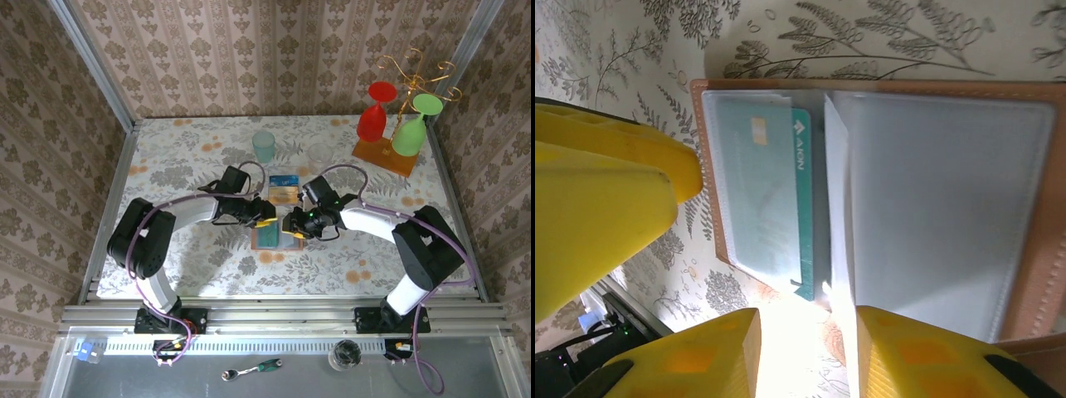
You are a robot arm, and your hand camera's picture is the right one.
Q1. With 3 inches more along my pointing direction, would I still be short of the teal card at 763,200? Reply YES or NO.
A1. NO

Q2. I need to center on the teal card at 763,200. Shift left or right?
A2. The answer is left.

